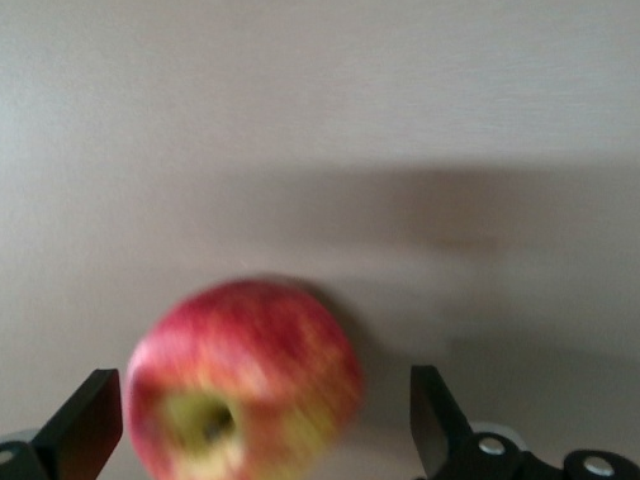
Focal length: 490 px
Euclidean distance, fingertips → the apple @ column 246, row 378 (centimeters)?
That's about 3.1 centimeters.
